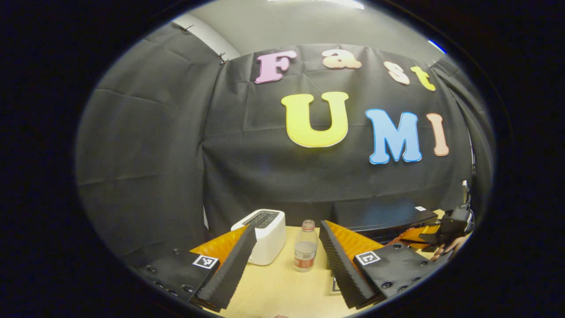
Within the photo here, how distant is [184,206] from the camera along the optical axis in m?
0.558

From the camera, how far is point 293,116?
685 mm

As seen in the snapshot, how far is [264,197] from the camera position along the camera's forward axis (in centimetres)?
70.4

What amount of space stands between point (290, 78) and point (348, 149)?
0.585m

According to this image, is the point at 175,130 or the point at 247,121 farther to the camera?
the point at 247,121

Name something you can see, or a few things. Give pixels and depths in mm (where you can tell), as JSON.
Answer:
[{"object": "oven", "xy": [384, 213], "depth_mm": 336}, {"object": "clear bottle", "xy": [306, 252]}, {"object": "white toaster", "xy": [266, 234], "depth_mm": 354}]

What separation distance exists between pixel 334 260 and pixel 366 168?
0.635m

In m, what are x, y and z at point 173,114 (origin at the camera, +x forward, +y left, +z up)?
(0.537, 0.578, 0.289)

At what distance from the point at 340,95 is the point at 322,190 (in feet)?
1.891

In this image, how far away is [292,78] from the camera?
2.362 feet

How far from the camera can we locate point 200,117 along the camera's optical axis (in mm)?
713

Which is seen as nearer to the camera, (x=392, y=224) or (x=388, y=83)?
(x=392, y=224)

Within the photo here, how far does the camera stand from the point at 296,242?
13.08 inches

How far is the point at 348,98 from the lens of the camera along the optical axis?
24.68 inches

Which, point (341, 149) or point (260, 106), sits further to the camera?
point (260, 106)

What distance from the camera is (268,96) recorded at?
0.738 metres

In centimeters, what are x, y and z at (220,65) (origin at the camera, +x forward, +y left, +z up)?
(86.0, 54.4, 96.4)

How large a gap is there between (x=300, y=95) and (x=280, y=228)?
28.65 inches
